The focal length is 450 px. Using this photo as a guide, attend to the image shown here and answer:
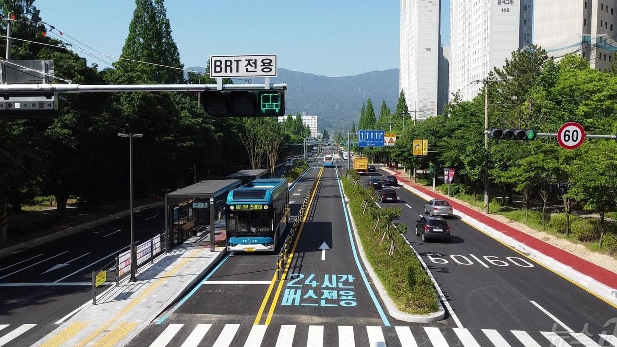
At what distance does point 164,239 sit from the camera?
86.0ft

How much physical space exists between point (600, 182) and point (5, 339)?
86.5 feet

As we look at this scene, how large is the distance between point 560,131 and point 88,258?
24.3 meters

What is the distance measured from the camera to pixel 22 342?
13.6 metres

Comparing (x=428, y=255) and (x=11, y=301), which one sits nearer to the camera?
(x=11, y=301)

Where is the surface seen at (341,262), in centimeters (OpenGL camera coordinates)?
(173, -475, -2388)

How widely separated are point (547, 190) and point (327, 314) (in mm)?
28328

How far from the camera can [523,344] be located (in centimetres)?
1329

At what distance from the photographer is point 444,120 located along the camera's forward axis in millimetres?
70418

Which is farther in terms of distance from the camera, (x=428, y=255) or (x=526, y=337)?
(x=428, y=255)

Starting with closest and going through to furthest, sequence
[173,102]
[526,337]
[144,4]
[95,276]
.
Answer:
[526,337]
[95,276]
[173,102]
[144,4]

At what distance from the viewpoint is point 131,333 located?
14.2m

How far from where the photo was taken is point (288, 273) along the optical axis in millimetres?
21792

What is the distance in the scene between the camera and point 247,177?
138ft

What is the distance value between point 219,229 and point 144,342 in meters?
20.8

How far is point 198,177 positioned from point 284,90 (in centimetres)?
6269

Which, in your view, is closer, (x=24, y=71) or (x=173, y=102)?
(x=24, y=71)

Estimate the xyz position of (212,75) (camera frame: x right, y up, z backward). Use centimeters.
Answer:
(-218, 223, -1019)

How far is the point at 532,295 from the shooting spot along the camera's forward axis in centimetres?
1817

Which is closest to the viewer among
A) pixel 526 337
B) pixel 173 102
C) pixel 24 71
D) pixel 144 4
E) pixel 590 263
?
pixel 24 71

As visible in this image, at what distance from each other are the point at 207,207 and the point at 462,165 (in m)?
32.3

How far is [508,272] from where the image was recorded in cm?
2184

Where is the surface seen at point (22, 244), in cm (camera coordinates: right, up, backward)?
(-1837, -459, -2894)
